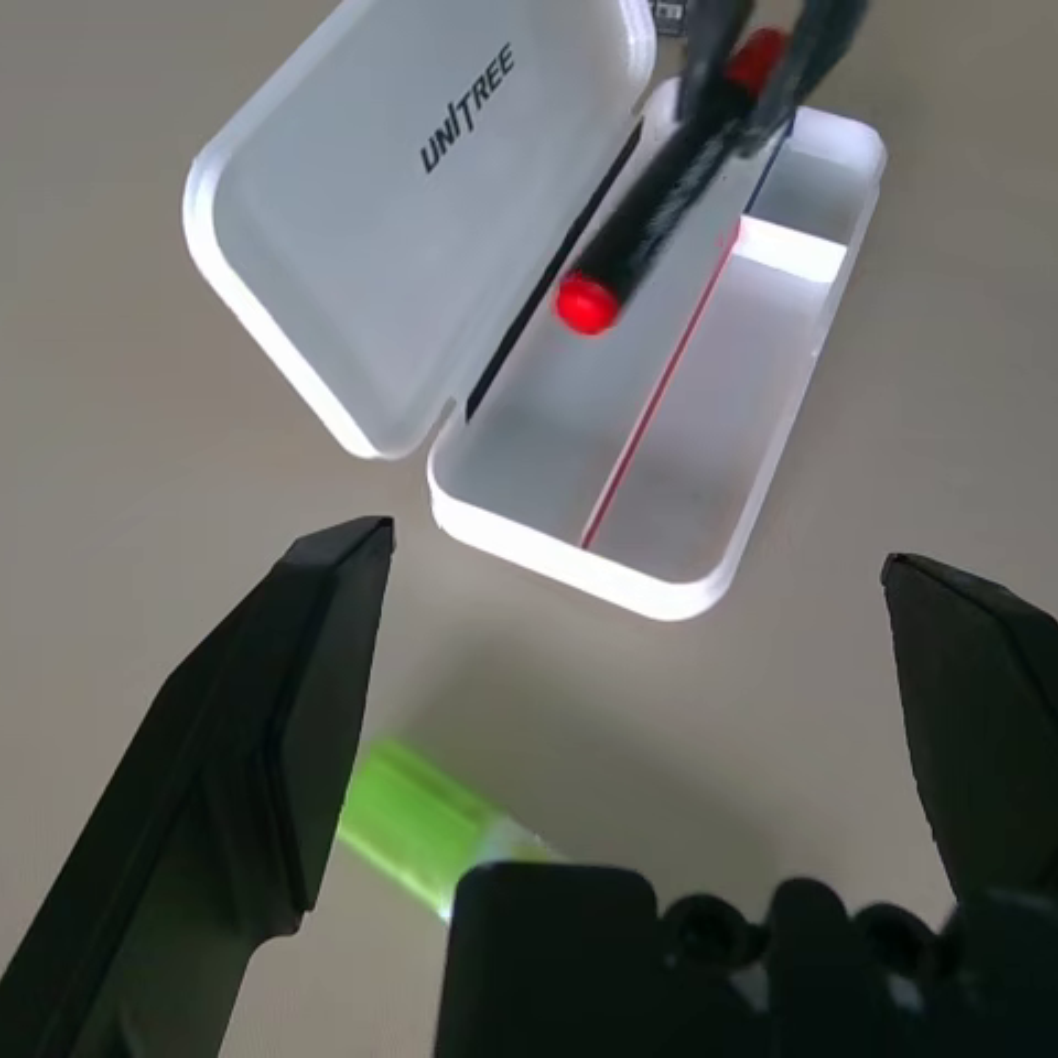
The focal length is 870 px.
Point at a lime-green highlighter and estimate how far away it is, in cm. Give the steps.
Location: (413, 821)
Edge pixels: (405, 887), (472, 791)
Size in pixels = sqrt((472 - 405)**2 + (887 - 791)**2) = 117 px
Physical size ~ 2.6 cm
Depth = focal length * physical size / size in pixels = 870 * 2.6 / 117 = 19.3 cm
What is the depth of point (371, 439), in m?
0.214
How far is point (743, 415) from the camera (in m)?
0.257
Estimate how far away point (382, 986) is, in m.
0.185
